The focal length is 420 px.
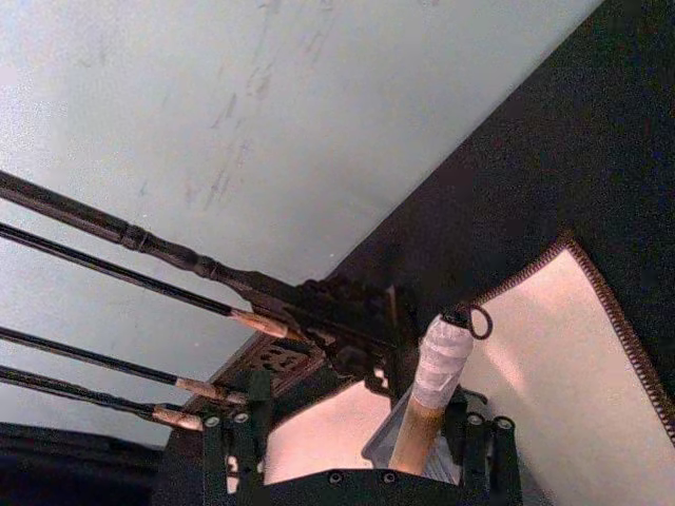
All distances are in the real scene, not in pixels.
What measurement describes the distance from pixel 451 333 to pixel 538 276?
13.0 centimetres

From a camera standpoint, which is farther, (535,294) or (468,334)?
(535,294)

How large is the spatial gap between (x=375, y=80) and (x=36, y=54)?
10.15 inches

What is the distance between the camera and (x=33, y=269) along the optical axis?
50.5cm

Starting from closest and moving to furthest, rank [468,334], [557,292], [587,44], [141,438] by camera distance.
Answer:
[468,334]
[557,292]
[587,44]
[141,438]

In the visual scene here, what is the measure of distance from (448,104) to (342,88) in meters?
0.09

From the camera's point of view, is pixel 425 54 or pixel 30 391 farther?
pixel 30 391

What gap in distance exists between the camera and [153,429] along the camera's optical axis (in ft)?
3.05

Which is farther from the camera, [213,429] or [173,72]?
[173,72]

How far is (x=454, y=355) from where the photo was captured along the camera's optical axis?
0.13 meters

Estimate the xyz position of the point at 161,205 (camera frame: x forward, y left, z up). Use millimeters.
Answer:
(422, 177, 49)

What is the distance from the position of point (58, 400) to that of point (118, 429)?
0.17m

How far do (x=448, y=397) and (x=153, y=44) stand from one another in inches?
12.28

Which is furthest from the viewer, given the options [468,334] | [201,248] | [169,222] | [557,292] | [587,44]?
[201,248]

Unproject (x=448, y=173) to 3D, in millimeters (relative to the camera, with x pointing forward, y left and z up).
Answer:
(354, -97, 68)

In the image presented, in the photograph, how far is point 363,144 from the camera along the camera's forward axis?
0.37 metres

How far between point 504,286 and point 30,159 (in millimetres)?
422

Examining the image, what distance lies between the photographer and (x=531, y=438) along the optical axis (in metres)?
0.20

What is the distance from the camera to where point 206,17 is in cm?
29.0

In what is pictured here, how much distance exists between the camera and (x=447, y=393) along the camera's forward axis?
14.8 cm

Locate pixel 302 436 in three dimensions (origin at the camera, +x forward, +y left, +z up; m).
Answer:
(0.396, 0.032, -0.176)

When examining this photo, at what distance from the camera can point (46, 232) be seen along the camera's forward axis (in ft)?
1.50

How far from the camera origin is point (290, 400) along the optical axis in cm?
44.1
